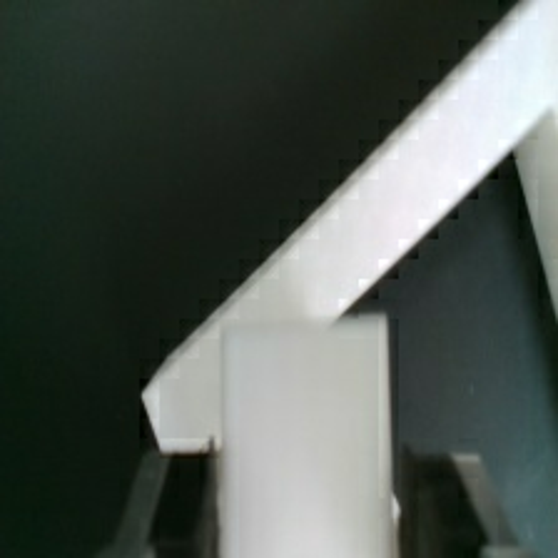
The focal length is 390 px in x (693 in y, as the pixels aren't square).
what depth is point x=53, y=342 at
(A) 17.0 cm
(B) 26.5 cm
A
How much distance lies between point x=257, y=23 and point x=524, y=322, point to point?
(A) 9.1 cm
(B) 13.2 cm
B
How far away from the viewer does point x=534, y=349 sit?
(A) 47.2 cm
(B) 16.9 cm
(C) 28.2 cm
B
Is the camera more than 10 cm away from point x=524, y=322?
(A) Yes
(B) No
A
